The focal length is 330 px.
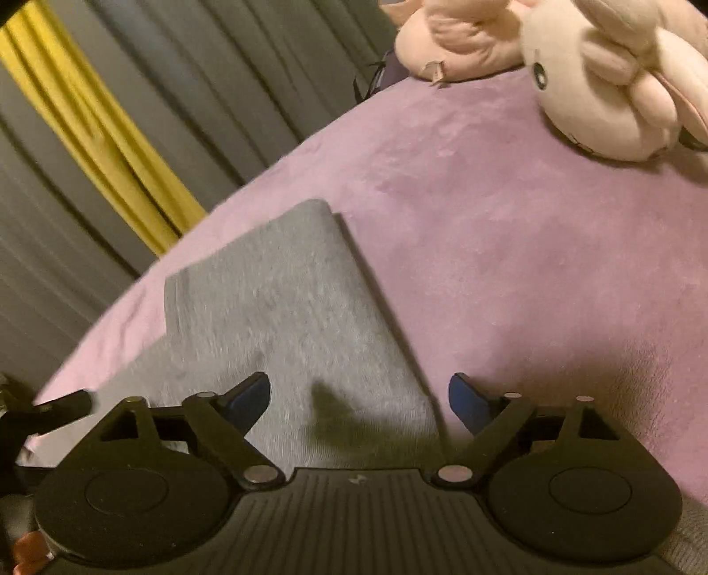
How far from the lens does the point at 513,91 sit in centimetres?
31.0

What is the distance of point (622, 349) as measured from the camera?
13.0 cm

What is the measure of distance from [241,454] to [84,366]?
602 millimetres

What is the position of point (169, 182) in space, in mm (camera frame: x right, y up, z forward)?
(-691, 435, 1009)

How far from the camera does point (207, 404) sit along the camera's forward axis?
87 mm

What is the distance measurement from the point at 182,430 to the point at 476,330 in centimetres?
16.3

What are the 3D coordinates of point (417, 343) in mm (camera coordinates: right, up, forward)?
(35, -25, 203)

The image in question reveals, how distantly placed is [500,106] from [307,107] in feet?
3.190

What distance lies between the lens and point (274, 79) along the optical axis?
0.954 metres

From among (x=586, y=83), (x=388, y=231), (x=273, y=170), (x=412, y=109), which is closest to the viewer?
(x=586, y=83)

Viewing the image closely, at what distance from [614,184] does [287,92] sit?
115.0 cm

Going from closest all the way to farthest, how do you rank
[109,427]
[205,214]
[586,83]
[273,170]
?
1. [109,427]
2. [586,83]
3. [273,170]
4. [205,214]

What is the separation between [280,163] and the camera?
0.501 meters

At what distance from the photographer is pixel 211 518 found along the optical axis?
43 millimetres

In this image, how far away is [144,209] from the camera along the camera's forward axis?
997mm

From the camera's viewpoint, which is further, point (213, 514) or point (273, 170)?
point (273, 170)

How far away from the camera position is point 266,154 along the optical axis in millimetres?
1108

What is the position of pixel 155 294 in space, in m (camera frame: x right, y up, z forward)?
(-0.302, 0.012, 0.427)

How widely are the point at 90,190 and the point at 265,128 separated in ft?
2.308

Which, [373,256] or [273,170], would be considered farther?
[273,170]

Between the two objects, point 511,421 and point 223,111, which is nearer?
point 511,421

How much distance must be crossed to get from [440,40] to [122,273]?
133.2 centimetres

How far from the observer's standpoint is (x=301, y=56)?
0.936 metres
